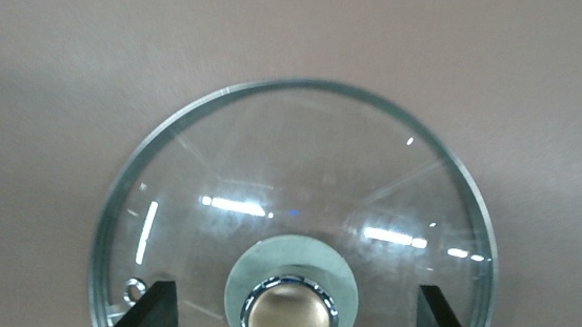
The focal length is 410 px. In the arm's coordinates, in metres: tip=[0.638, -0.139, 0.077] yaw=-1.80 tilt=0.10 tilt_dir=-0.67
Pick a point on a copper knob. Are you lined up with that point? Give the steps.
Copper knob: pixel (288, 320)
Going straight down, the gripper lands at: (298, 295)
Offset right in the picture ≈ -0.005 m
Offset up in the picture ≈ -0.010 m
Picture right, in the arm's axes = (cos(yaw), sin(yaw)) = (cos(-1.80), sin(-1.80)) = (-0.227, -0.974)
Picture up, in the arm's axes = (-sin(yaw), cos(yaw)) = (0.974, -0.227)
Move = offset right × picture right + offset up × picture up = -0.005 × (-0.227, -0.974) + (-0.010) × (0.974, -0.227) = (-0.009, 0.007) m
Target = tip + move = (0.638, -0.139) + (-0.009, 0.007) = (0.629, -0.132) m
Distance to move = √((-0.009)² + 0.007²) = 0.011 m
Lined up (within 0.02 m)? 0.011 < 0.02, so yes
